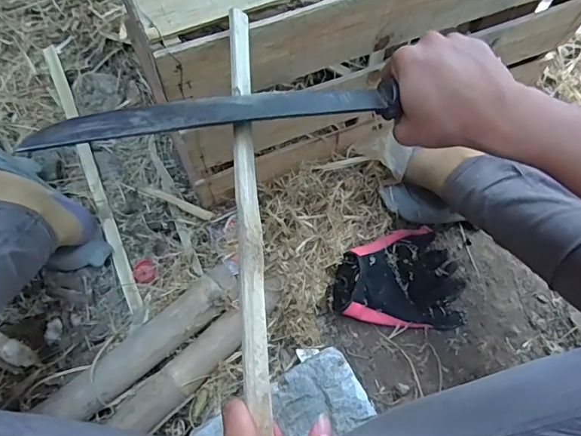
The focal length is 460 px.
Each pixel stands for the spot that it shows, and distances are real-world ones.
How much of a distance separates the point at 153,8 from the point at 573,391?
48.9cm

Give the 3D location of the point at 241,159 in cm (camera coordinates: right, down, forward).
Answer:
(-3.9, -4.6, 36.7)

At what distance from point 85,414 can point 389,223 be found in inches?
18.33

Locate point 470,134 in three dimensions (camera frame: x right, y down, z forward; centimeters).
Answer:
(13.9, -6.4, 35.7)

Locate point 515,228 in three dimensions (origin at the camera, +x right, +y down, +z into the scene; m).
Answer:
(0.268, 0.013, 0.549)

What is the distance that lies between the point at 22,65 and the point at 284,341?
0.654 meters

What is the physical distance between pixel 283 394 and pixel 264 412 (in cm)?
21.5

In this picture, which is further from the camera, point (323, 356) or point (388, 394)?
point (388, 394)

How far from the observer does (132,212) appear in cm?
72.3

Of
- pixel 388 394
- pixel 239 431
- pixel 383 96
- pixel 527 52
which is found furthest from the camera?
pixel 527 52

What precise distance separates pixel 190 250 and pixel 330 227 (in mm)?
207

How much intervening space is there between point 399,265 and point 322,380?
0.711 ft

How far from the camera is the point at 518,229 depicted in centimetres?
54.7

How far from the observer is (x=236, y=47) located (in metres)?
0.397

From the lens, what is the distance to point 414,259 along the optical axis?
65.5 centimetres

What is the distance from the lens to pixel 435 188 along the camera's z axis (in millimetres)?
620

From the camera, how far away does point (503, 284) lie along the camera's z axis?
68.2 centimetres

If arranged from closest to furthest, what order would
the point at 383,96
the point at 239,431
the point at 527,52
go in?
1. the point at 239,431
2. the point at 383,96
3. the point at 527,52

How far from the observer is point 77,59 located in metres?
0.829

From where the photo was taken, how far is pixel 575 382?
393 mm

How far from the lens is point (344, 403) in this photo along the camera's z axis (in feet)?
1.675

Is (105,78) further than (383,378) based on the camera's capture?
Yes

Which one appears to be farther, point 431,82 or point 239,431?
point 431,82
